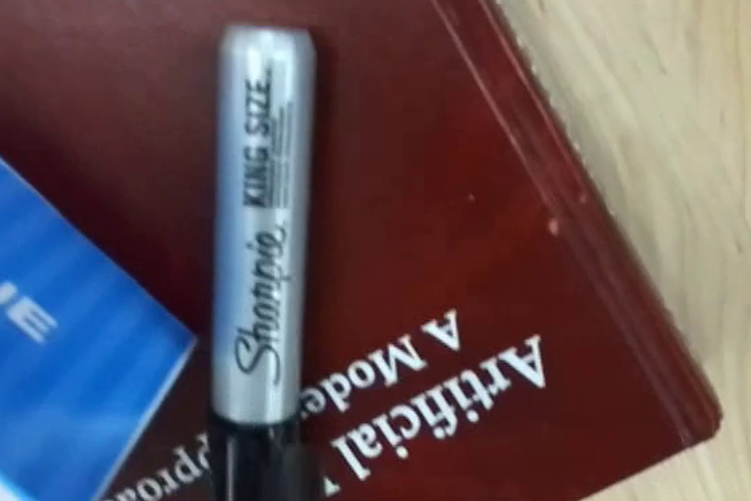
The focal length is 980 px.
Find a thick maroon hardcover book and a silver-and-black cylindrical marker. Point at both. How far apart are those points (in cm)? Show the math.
Thick maroon hardcover book: at (506, 390), depth ≈ 25.0 cm
Silver-and-black cylindrical marker: at (263, 52), depth ≈ 20.3 cm
Gap in the image plane ≈ 8.9 cm
Depth gap = 25.0 - 20.3 = 4.7 cm
Straight-line distance = √(gap in the image plane² + depth gap²) = √(8.9² + 4.7²) = 10.1 cm
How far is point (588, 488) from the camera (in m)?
0.260
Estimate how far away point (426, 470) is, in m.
0.260
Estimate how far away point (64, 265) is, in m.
0.224
